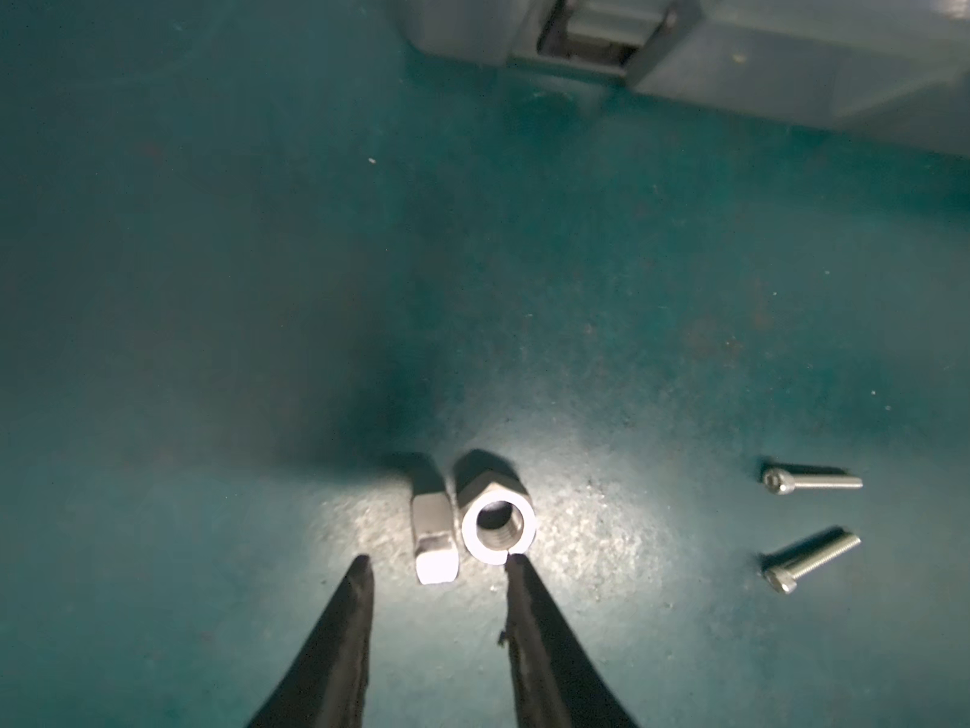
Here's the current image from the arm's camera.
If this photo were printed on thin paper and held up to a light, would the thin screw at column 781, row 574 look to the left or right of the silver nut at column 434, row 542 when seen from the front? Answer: right
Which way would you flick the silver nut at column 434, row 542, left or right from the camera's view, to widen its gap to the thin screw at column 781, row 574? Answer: left
